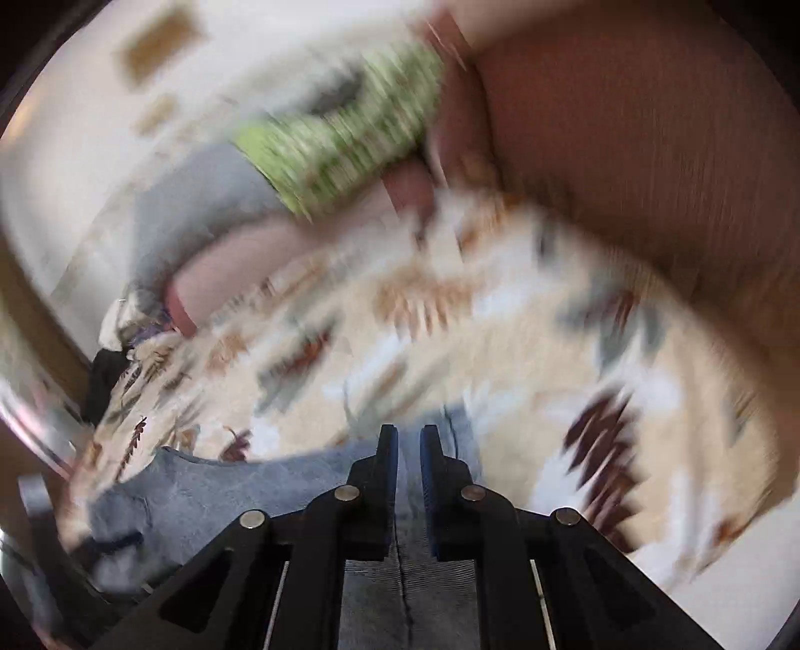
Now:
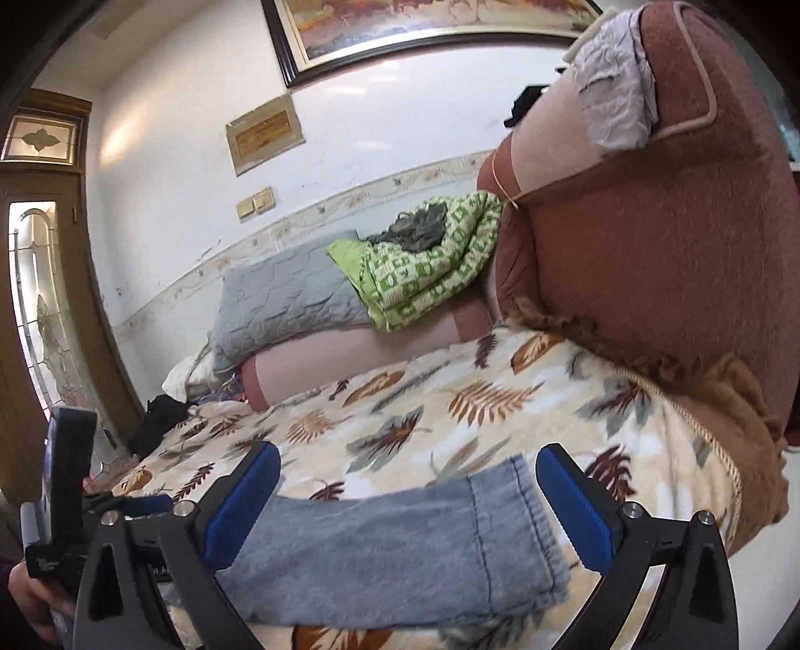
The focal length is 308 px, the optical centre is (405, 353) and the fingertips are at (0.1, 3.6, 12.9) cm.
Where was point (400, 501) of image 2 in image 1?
[300, 472]
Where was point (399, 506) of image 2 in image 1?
[296, 484]
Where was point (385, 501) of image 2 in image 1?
[284, 471]
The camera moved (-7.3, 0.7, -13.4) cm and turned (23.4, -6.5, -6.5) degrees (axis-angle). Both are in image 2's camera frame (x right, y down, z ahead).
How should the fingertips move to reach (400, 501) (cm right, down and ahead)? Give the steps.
In image 1: (300, 472)
Lens distortion: small
Corrected for the turn = (300, 472) rotated by (-23.4, 6.5, 6.5) degrees = (290, 630)
Parallax in y = 630 − 501 = 129 px
Pixels from centre = 630 − 353 = 277 px
Depth = (focal length × move down − pixels from centre × move ahead) ÷ parallax = (308 × 0.7 − 277 × (-13.4)) ÷ 129 = (215.6 − (-3711.8)) ÷ 129 = 3927.4 ÷ 129 = 30.4 cm
Right of the camera ≈ -0.5 cm
Down from the camera ≈ 15.9 cm
Offset = (right, down, depth) − fingertips = (-0.5, 15.9, 30.4) − (0.1, 3.6, 12.9) = (-0.6, 12.3, 17.5) cm
If I closed now, would that point be between the fingertips? no
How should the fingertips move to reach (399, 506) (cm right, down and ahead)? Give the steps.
In image 1: (296, 484)
Lens distortion: noticeable, but triangulation still works here
Corrected for the turn = (296, 484) rotated by (-23.4, 6.5, 6.5) degrees = (281, 648)
Parallax in y = 648 − 506 = 142 px
Pixels from centre = 648 − 353 = 295 px
Depth = (focal length × move down − pixels from centre × move ahead) ÷ parallax = (308 × 0.7 − 295 × (-13.4)) ÷ 142 = (215.6 − (-3953)) ÷ 142 = 4168.6 ÷ 142 = 29.4 cm
Right of the camera ≈ -0.6 cm
Down from the camera ≈ 16.1 cm
Offset = (right, down, depth) − fingertips = (-0.6, 16.1, 29.4) − (0.1, 3.6, 12.9) = (-0.7, 12.5, 16.5) cm
If I closed now, would that point be between the fingertips? no
